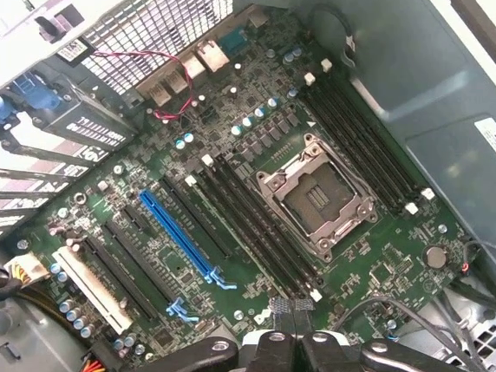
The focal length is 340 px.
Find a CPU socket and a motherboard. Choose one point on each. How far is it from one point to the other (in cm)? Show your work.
CPU socket: at (316, 194), depth ≈ 31.1 cm
Motherboard: at (276, 192), depth ≈ 30.2 cm
Offset across the image ≈ 3.6 cm
Depth offset = 31.1 - 30.2 = 0.9 cm
Straight-line distance = √(offset across the image² + depth offset²) = √(3.6² + 0.9²) = 3.7 cm
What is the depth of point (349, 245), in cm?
31.5
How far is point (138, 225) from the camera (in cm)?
29.1
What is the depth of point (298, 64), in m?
0.317
